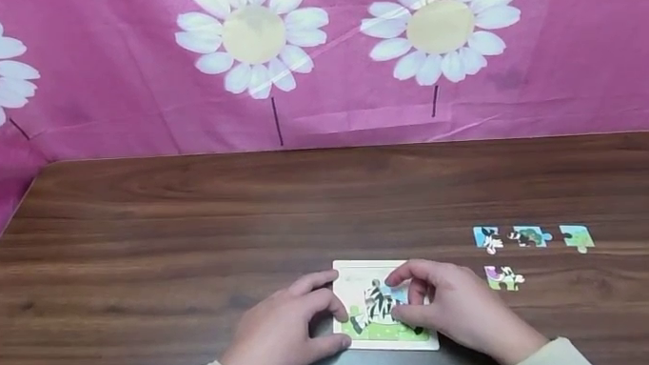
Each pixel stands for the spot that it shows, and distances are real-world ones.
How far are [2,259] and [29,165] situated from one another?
17.0cm

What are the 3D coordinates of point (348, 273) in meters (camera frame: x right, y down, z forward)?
(0.029, 0.120, 0.549)

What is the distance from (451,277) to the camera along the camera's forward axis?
45.4cm

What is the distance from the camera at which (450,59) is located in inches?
22.49

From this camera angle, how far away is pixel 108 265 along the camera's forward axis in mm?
563

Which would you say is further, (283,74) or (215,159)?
(215,159)

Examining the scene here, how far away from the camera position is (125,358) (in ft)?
1.609

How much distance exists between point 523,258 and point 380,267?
16.7 cm

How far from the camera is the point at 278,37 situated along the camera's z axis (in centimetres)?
52.5

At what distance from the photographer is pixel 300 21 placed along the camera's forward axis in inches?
20.24

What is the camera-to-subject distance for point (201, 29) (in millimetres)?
483

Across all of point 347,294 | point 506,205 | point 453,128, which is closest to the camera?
point 347,294

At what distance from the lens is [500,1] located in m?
0.501

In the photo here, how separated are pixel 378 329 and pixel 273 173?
27.5 centimetres

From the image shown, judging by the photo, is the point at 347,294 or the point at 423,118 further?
the point at 423,118

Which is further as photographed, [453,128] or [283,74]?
[453,128]

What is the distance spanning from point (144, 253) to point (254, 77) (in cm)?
29.1

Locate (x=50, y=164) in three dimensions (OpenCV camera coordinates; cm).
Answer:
(-45.4, -3.3, 70.1)

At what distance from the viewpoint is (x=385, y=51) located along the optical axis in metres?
0.560

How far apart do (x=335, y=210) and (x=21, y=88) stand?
1.558 ft

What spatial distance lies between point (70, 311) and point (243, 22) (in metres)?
0.434

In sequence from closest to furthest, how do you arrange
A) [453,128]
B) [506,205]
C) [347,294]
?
1. [347,294]
2. [506,205]
3. [453,128]

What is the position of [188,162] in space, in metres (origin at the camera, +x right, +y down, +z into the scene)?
(-0.219, -0.035, 0.692)
